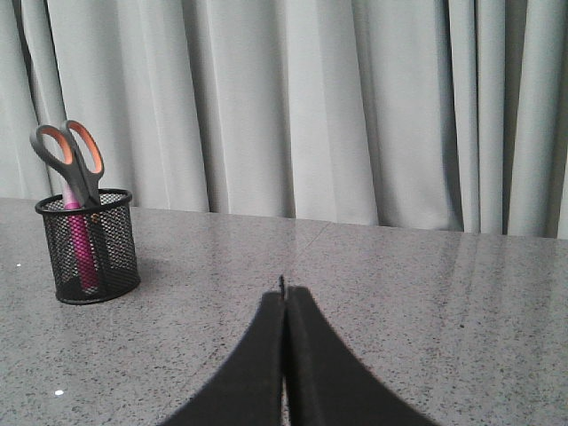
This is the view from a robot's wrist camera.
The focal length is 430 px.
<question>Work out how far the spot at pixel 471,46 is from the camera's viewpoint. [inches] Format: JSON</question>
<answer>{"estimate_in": 21.4}</answer>
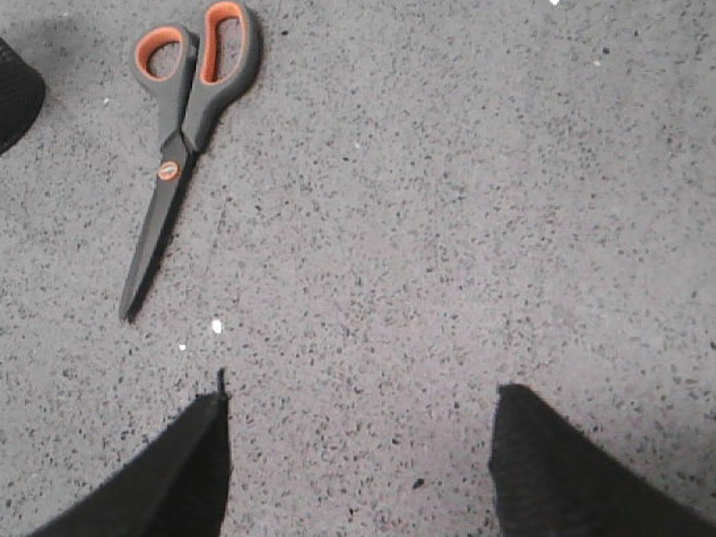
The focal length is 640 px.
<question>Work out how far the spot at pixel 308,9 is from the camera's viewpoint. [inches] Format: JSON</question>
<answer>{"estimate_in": 14.9}</answer>
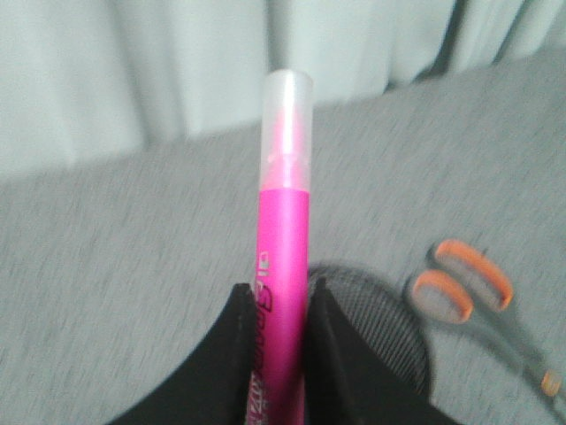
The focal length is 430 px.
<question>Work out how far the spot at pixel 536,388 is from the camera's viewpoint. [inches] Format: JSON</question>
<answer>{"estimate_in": 11.5}</answer>
